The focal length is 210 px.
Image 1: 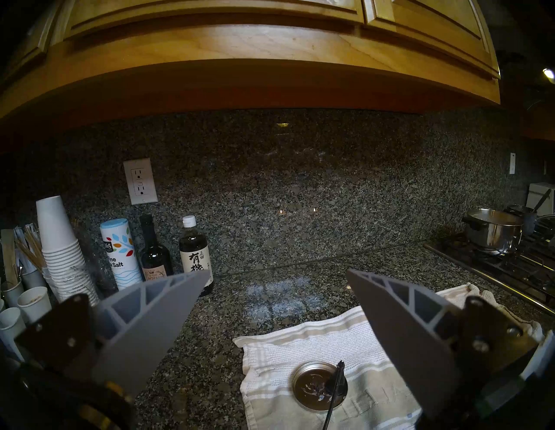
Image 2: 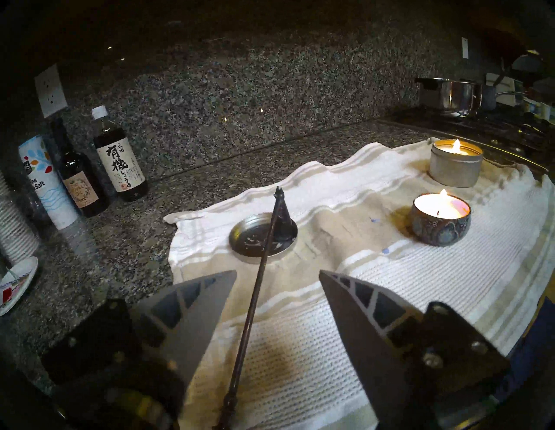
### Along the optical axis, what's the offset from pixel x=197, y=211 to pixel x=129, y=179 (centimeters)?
7.2 cm

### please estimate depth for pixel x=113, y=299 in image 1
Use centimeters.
6.6 cm

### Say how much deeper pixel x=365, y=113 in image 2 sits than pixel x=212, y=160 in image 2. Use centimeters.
13.7 cm

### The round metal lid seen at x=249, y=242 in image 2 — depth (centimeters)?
24.6 cm

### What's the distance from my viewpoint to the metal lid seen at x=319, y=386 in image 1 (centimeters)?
28.0 cm

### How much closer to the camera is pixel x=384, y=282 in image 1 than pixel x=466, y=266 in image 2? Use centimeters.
8.4 cm

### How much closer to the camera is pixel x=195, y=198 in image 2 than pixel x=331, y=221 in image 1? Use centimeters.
25.6 cm

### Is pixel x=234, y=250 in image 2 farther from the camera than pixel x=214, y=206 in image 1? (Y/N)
N

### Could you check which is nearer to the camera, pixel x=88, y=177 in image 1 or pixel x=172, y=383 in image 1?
Pixel x=172, y=383 in image 1

